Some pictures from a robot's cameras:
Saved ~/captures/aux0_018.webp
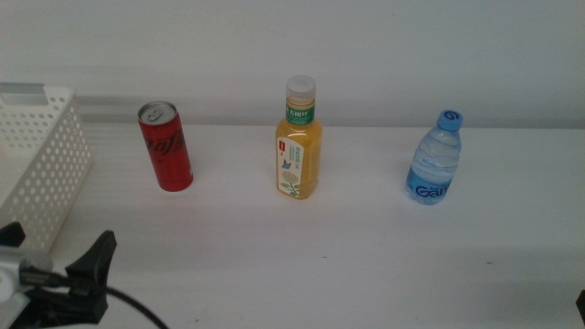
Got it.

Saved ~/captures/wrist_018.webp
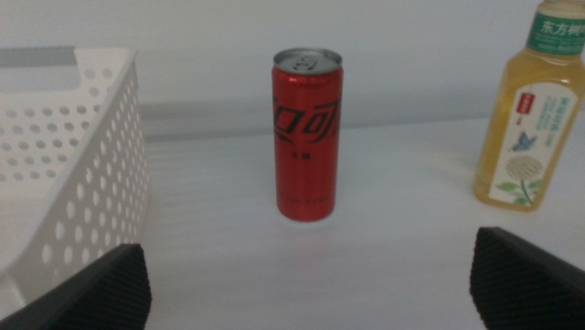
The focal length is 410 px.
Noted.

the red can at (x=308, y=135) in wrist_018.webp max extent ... 148mm.
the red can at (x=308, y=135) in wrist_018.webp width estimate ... 52mm.
